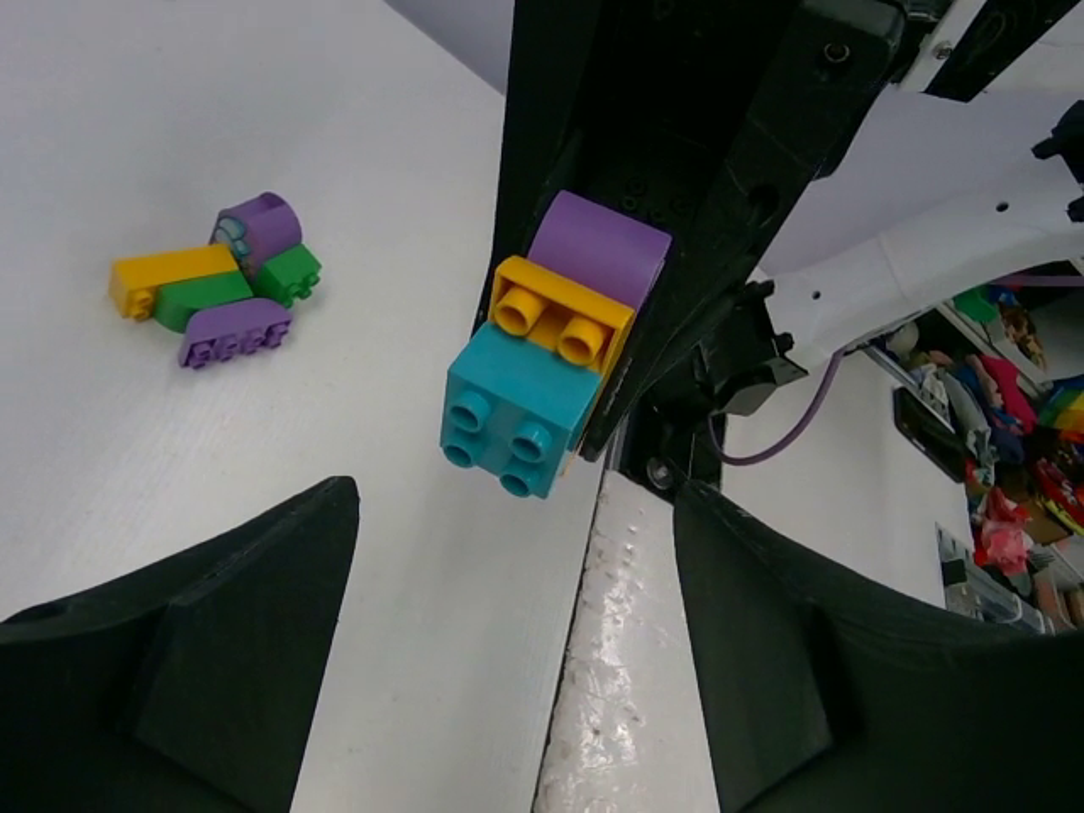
would the purple brick located at (588, 244) travel farther from the camera or closer to it on its way to the green brick located at (182, 300)? -> Farther.
Taking the purple brick located at (588, 244) as the fixed target, in which direction, right or left, must the green brick located at (182, 300) travel within the frame? -> Right.
I'm trying to figure out the layout here. Is the yellow brick located at (566, 317) on the left or the right of the green brick located at (182, 300) in the photo? -> Right.
When the green brick located at (182, 300) is moved over to the yellow brick located at (566, 317), does it end up farther from the camera or closer to it? -> Closer.
